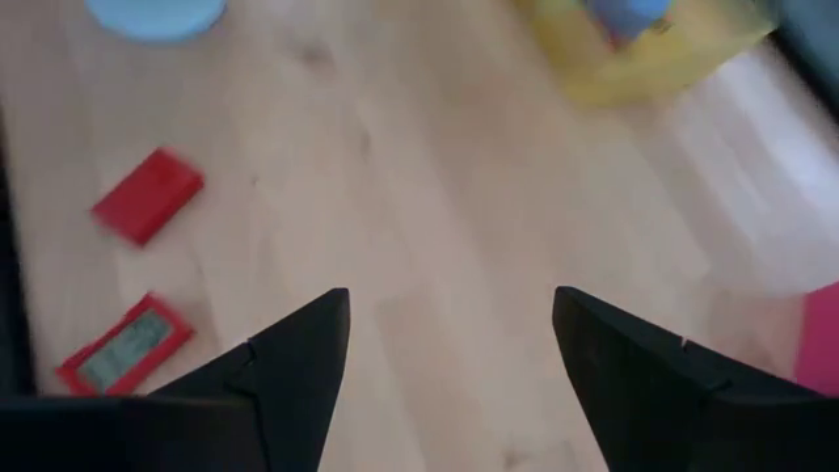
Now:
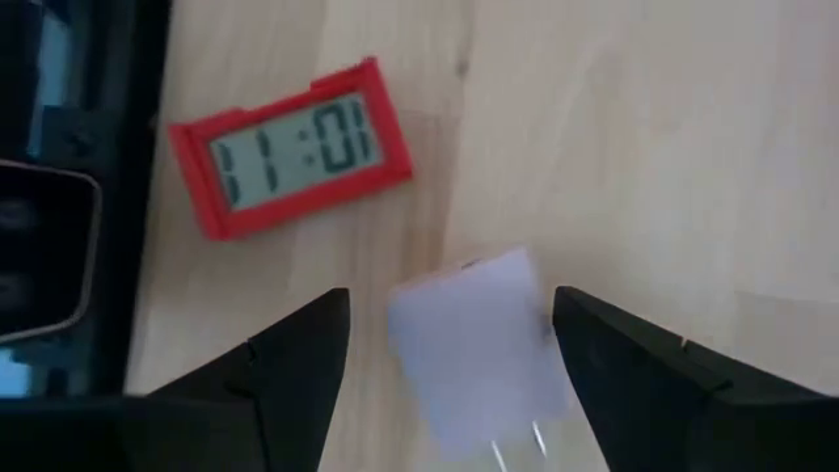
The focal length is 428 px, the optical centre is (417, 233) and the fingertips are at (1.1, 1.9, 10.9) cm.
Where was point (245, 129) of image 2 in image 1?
[96, 352]
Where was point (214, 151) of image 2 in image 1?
[82, 369]
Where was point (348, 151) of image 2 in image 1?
[155, 335]
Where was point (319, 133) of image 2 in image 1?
[137, 334]
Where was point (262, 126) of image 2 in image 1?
[105, 346]
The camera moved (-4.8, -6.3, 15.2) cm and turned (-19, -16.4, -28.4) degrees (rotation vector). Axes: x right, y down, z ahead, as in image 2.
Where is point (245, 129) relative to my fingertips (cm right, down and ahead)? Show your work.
In image 1: (96, 352)
Lens distortion: small
Corrected for the turn = (96, 352) rotated by (19, 16.4, 28.4) degrees = (268, 89)
Disparity in y = 89 - 129 = -40 px
Pixels from centre = 89 - 233 = -144 px
Depth = (focal length * move down - pixels from centre * move ahead) / disparity = (428 * (-6.3) - (-144) * 15.2) / (-40) = (-2696.4 - (-2188.8)) / (-40) = -507.6 / (-40) = 12.7 cm
Right of the camera = (x - centre x) * depth / focal length = (245 - 417) * 12.7 / 428 = -5.1 cm
Down from the camera = (y - centre y) * depth / focal length = (129 - 233) * 12.7 / 428 = -3.1 cm
From the fingertips = (right, down, depth) - fingertips = (-5.1, -3.1, 12.7) - (1.1, 1.9, 10.9) = (-6.2, -5.0, 1.8) cm
Between the fingers? no
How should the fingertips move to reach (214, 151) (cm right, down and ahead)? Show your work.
In image 1: (82, 369)
Lens distortion: small
Corrected for the turn = (82, 369) rotated by (19, 16.4, 28.4) degrees = (254, 97)
Disparity in y = 97 - 151 = -54 px
Pixels from centre = 97 - 233 = -136 px
Depth = (focal length * move down - pixels from centre * move ahead) / disparity = (428 * (-6.3) - (-136) * 15.2) / (-54) = (-2696.4 - (-2067.2)) / (-54) = -629.2 / (-54) = 11.7 cm
Right of the camera = (x - centre x) * depth / focal length = (214 - 417) * 11.7 / 428 = -5.5 cm
Down from the camera = (y - centre y) * depth / focal length = (151 - 233) * 11.7 / 428 = -2.2 cm
From the fingertips = (right, down, depth) - fingertips = (-5.5, -2.2, 11.7) - (1.1, 1.9, 10.9) = (-6.6, -4.1, 0.8) cm
Between the fingers? no
